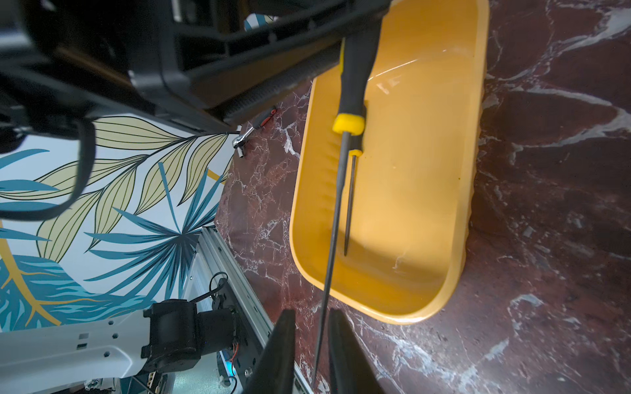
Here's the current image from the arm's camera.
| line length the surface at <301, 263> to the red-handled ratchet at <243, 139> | 35.9 centimeters. |
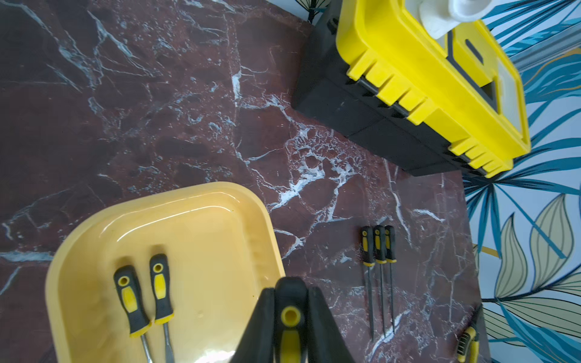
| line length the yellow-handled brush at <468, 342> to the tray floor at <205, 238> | 59.3 centimeters. |
